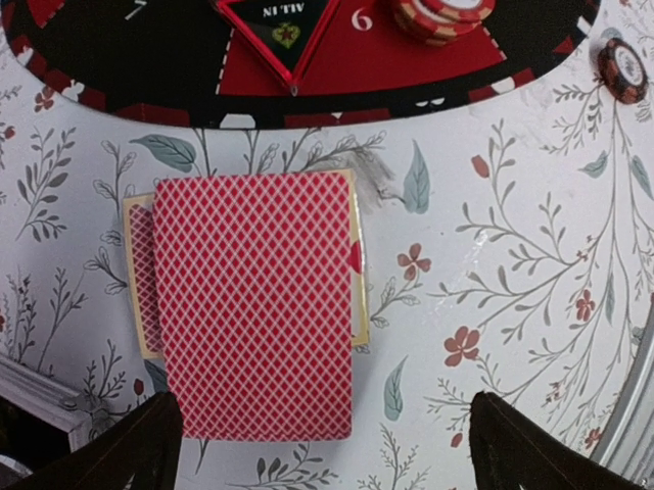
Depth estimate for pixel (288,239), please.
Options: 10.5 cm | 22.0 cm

10.5 cm

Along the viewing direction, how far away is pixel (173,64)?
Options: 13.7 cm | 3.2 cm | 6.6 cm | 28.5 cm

13.7 cm

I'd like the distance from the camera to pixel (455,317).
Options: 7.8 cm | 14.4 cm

14.4 cm

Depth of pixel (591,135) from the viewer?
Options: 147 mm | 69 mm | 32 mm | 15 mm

147 mm

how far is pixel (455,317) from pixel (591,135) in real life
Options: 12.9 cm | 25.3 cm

12.9 cm

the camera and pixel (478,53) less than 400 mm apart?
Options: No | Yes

Yes

